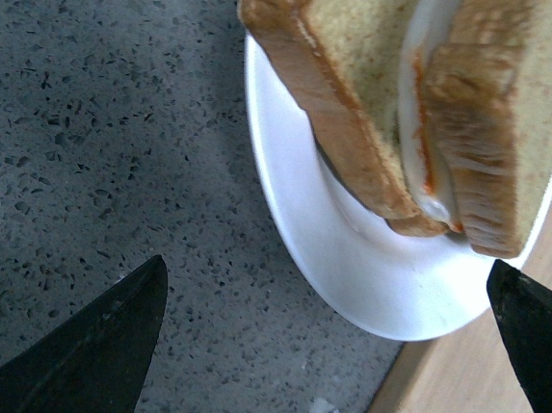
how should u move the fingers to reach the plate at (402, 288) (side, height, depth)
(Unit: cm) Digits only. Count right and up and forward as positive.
[3.7, -4.5, 4.3]

